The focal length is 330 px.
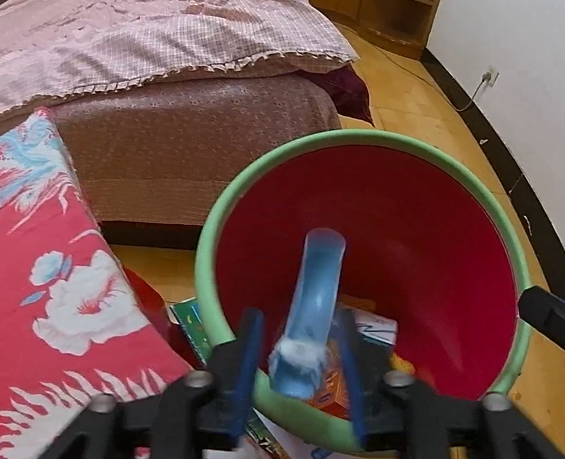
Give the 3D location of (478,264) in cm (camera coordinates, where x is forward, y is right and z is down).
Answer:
(24.9, 17.2, 3.0)

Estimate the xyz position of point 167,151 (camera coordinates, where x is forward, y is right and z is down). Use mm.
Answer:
(550, -207, -140)

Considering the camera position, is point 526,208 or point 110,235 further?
point 526,208

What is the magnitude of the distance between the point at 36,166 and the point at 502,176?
143.8 cm

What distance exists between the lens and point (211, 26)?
1.580 ft

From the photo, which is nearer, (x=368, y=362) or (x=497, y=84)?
(x=368, y=362)

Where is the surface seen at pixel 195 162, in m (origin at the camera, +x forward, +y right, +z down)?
(0.570, -0.159, -0.120)

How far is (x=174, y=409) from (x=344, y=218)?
0.275m

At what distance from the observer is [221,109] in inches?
19.90

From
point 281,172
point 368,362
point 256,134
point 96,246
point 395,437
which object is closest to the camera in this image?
point 395,437

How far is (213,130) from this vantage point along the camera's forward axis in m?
0.527

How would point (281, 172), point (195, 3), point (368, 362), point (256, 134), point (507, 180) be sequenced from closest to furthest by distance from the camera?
1. point (368, 362)
2. point (281, 172)
3. point (256, 134)
4. point (195, 3)
5. point (507, 180)

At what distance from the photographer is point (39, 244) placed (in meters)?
0.166

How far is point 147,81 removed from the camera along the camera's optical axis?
48.1cm

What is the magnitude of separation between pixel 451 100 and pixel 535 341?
1327 mm

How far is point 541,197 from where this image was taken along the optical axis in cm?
88.9

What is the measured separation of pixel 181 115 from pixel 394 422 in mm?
537

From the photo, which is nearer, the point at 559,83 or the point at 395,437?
the point at 395,437

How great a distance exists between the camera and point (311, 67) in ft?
1.611

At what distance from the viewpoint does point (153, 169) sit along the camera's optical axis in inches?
22.73

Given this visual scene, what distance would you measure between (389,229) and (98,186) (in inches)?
22.43

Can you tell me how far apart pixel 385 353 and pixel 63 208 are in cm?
21.0

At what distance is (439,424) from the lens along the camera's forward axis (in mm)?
57
